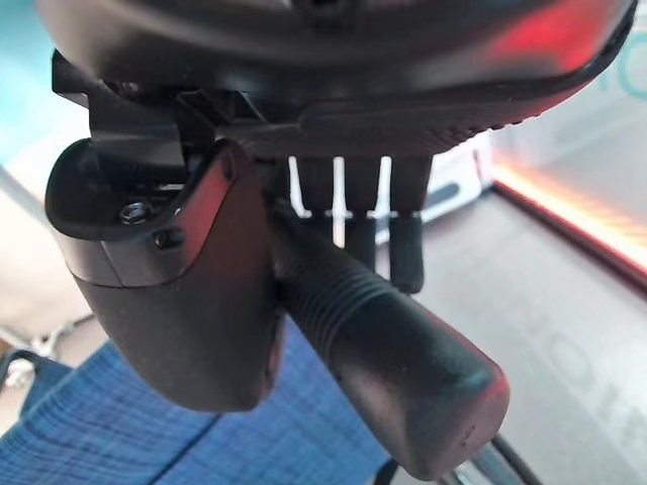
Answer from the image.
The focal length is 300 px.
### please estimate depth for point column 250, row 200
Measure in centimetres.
7.1

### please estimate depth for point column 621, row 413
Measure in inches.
18.1

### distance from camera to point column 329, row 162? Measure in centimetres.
11.5

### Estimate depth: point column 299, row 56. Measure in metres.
0.045

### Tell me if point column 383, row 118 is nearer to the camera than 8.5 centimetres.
yes

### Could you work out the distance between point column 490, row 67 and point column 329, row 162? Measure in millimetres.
71

